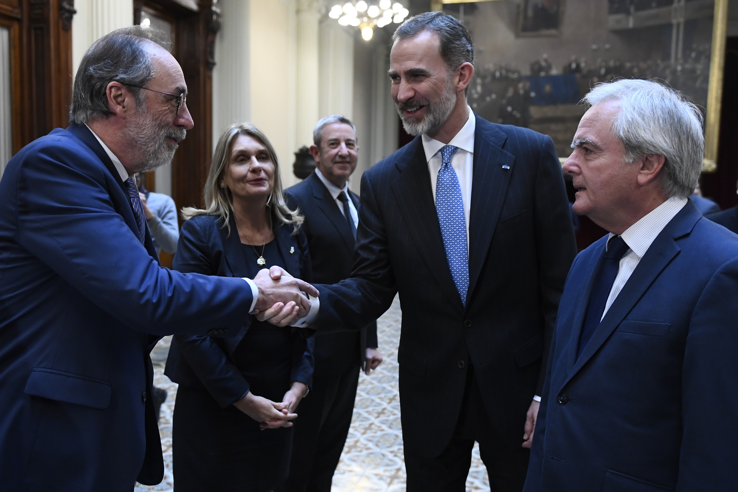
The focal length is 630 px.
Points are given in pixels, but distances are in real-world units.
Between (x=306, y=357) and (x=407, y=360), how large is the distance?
555 mm

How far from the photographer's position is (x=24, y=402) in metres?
1.60

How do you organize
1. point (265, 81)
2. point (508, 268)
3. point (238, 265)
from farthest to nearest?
point (265, 81)
point (238, 265)
point (508, 268)

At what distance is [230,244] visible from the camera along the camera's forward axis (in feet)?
8.46

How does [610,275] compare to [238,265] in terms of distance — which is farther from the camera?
[238,265]

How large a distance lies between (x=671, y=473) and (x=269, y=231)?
6.08 feet

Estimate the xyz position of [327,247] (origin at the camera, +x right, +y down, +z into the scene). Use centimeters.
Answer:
(-22, 1, 341)

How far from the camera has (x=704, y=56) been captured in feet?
37.0

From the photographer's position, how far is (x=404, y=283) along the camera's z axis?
2301mm

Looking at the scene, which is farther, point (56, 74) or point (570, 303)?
point (56, 74)

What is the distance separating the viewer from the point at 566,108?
40.3 feet

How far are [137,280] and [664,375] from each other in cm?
129

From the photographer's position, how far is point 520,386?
2164 mm

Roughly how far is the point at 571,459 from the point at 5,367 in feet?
4.73

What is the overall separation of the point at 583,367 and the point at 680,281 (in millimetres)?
303

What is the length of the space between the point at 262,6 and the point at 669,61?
7.39m

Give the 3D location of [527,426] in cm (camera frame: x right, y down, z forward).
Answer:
(54, 61, 214)

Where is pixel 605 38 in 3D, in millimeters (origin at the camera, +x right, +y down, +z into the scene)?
(4435, -3900, 11891)

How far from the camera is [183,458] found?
96.0 inches

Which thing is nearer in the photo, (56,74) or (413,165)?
(413,165)

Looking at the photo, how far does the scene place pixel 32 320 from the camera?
5.33ft

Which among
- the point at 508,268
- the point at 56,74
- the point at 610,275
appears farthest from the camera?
the point at 56,74

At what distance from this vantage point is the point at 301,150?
826 cm
